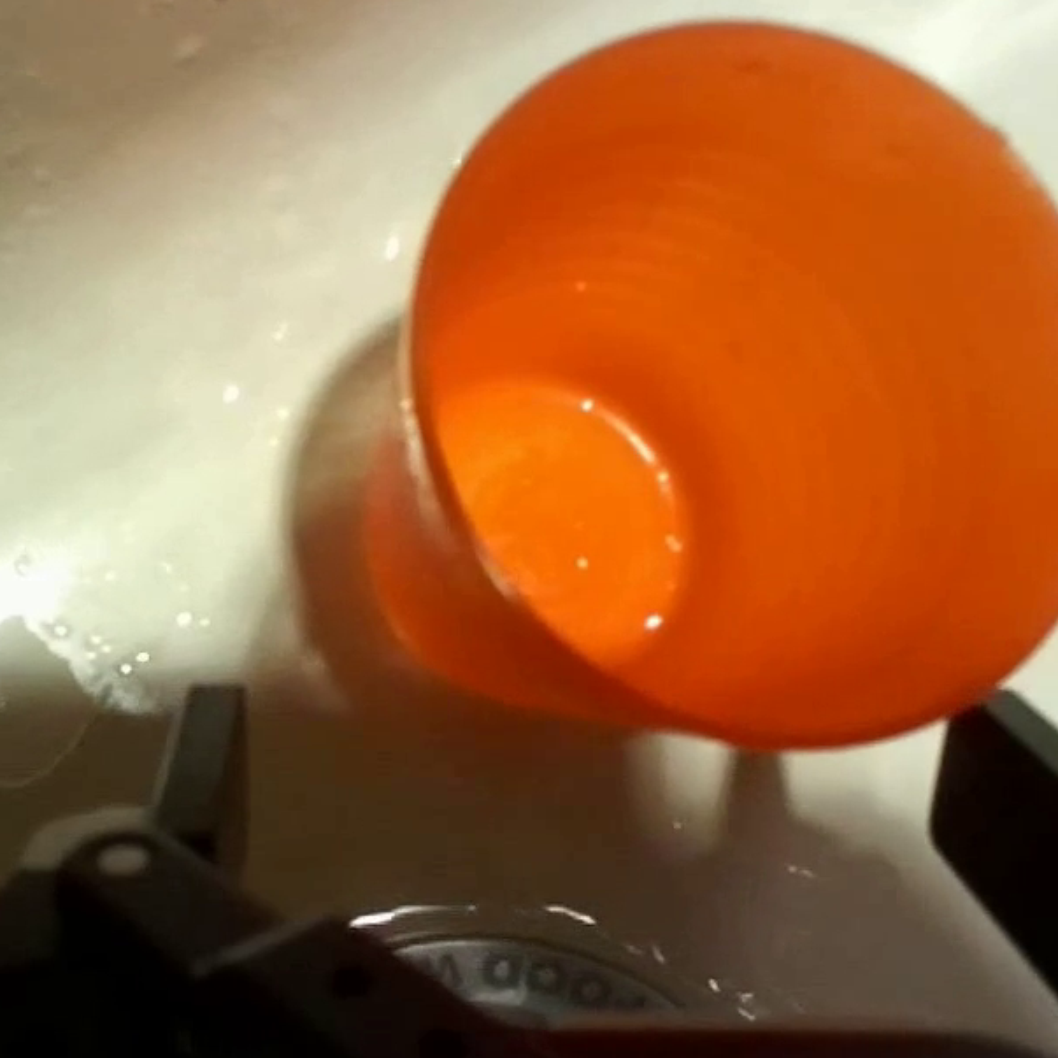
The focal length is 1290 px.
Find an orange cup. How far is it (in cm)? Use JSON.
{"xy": [793, 400], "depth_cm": 18.0}
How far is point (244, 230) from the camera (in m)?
0.208
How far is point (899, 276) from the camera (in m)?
0.153
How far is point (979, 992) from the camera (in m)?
0.207
